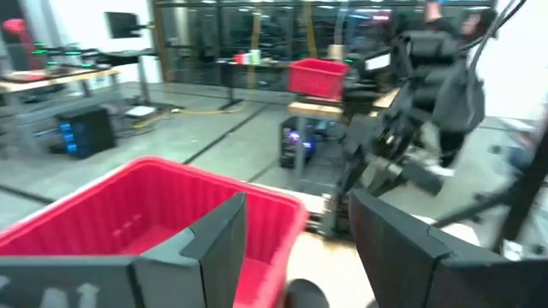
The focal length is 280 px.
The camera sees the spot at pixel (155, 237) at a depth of 72.3 cm.
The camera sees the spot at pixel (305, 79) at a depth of 228.2 cm.
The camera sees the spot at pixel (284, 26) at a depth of 471.1 cm.
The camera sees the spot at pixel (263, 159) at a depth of 314.4 cm.
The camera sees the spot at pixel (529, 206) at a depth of 57.7 cm.
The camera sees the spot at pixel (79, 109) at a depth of 299.8 cm.
